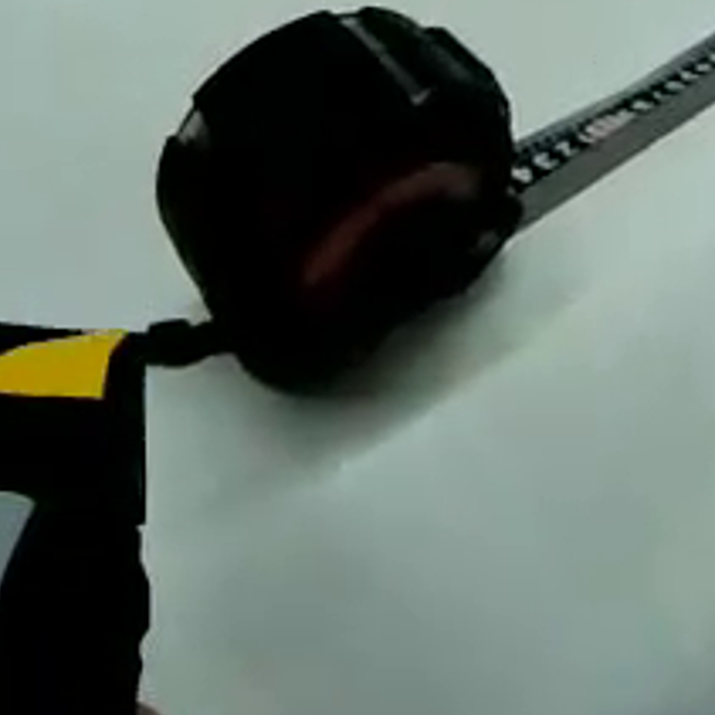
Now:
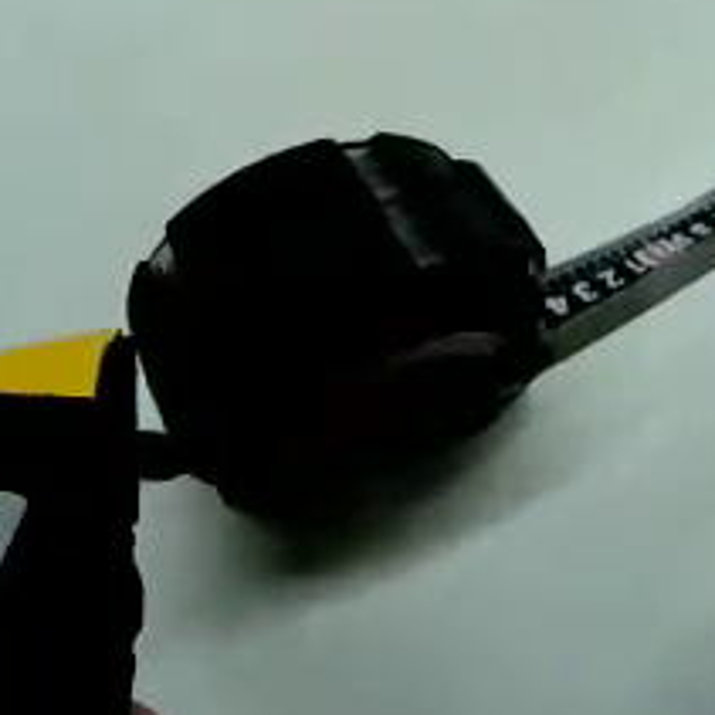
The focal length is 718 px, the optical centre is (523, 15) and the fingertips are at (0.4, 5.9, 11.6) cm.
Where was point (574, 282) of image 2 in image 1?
[534, 154]
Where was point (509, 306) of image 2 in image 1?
[487, 148]
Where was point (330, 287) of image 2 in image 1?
[341, 124]
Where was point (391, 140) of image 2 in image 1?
[374, 12]
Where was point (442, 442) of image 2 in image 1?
[432, 298]
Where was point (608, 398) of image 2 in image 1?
[575, 254]
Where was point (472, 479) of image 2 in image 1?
[463, 332]
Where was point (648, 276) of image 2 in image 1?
[599, 146]
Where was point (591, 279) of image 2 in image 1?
[549, 150]
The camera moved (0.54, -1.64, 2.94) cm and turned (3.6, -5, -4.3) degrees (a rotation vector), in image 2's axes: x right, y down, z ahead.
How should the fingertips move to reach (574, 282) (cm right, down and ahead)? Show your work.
Same point in image 1: (534, 154)
Lens distortion: too large to triangulate
Depth by eye ≈ 19.9 cm
Right of the camera ≈ 1.5 cm
Down from the camera ≈ 7.8 cm
Offset = (right, down, depth) − fingertips = (1.5, 7.8, 19.9) − (0.4, 5.9, 11.6) = (1.1, 1.9, 8.3) cm
Between the fingers? no
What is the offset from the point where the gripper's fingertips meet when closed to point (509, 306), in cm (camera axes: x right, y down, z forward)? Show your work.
Same point in image 1: (487, 148)
Lens distortion: too large to triangulate
Depth by eye ≈ 12.6 cm
Right of the camera ≈ -0.2 cm
Down from the camera ≈ 5.4 cm
Offset = (right, down, depth) − fingertips = (-0.2, 5.4, 12.6) − (0.4, 5.9, 11.6) = (-0.6, -0.5, 1.0) cm
Between the fingers? maybe
